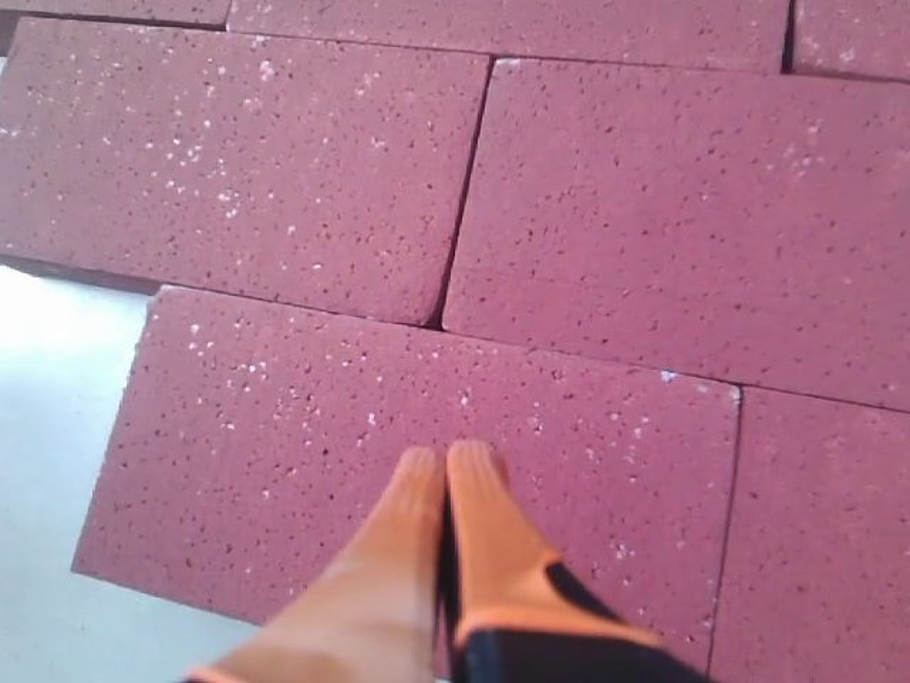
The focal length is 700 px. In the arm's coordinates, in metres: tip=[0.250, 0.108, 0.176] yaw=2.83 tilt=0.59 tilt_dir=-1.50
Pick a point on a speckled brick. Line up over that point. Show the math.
Speckled brick: at (286, 456)
Where the gripper would land: (534, 471)
Error right in the image ≈ -0.095 m
Error up in the image ≈ 0.003 m
Image right, in the arm's axes = (cos(yaw), sin(yaw)) = (cos(2.83), sin(2.83)) = (-0.952, 0.307)
Image up, in the arm's axes = (-sin(yaw), cos(yaw)) = (-0.307, -0.952)
Move = error right · image right + error up · image up = -0.095 · (-0.952, 0.307) + 0.003 · (-0.307, -0.952) = (0.090, -0.032) m
Target = tip + move = (0.250, 0.108) + (0.090, -0.032) = (0.340, 0.076) m
Length of the move = √(0.090² + (-0.032)²) = 0.096 m
Lined up to begin with (within 0.02 m)? 0.096 ≥ 0.02, so no
